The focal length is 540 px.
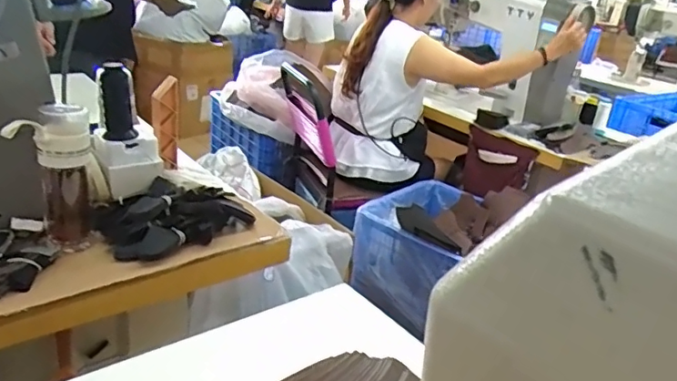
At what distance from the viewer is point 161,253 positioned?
0.756 m

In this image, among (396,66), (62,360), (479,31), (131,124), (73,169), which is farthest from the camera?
(479,31)

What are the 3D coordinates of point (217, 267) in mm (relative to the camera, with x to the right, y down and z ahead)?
(-183, 116, 812)

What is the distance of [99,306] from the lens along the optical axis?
715 mm

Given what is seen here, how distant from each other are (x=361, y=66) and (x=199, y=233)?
39.74 inches

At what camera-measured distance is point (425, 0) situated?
1661 millimetres

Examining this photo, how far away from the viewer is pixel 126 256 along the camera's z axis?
744 millimetres

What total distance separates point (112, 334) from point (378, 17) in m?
1.187

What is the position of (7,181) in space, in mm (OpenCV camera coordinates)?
(-468, -12, 758)

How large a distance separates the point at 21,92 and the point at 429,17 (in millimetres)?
1319

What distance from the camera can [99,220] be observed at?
2.621ft

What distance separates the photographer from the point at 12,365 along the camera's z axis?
0.756 metres

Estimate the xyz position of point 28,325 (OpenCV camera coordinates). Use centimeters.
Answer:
(-38.0, 16.6, 65.7)

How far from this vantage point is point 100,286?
0.696m

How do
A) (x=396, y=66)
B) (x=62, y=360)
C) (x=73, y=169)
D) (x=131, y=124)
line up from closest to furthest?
(x=73, y=169) < (x=62, y=360) < (x=131, y=124) < (x=396, y=66)

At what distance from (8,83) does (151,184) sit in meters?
0.300

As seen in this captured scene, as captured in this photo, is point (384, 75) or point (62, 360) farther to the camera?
point (384, 75)

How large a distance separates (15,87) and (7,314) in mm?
304

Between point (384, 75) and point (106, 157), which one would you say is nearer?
point (106, 157)

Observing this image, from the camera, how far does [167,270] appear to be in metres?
0.755

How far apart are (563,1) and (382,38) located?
530 millimetres

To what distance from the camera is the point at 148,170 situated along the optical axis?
3.080 feet

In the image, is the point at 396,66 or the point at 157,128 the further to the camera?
the point at 396,66
